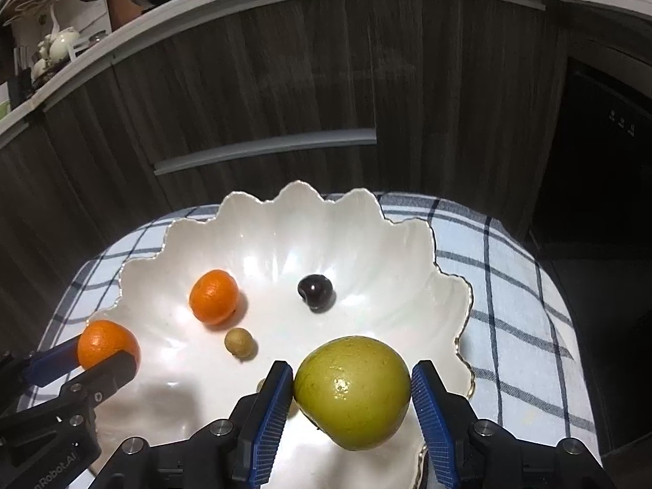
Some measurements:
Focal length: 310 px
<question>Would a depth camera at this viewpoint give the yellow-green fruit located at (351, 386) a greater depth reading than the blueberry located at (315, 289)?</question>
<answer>No</answer>
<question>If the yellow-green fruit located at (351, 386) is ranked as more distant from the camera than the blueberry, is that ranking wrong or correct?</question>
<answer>Wrong</answer>
